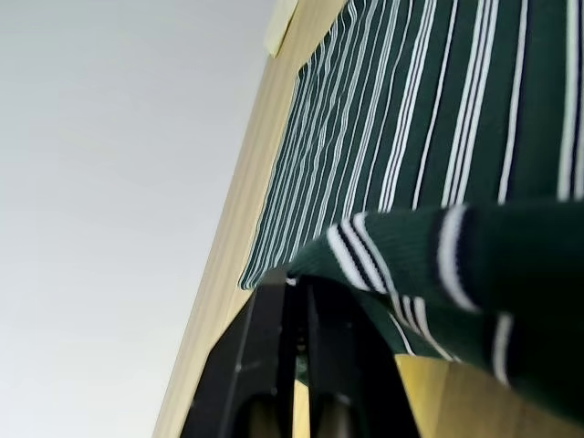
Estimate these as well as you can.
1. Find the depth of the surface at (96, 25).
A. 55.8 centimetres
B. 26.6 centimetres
A.
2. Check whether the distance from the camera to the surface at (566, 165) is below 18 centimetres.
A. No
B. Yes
B.
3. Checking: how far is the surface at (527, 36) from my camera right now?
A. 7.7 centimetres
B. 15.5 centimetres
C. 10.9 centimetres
C.
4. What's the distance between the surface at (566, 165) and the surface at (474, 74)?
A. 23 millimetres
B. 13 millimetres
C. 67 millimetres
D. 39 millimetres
C.
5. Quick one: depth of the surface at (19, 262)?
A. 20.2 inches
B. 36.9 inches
A.
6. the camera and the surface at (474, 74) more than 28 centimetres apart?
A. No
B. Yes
A.
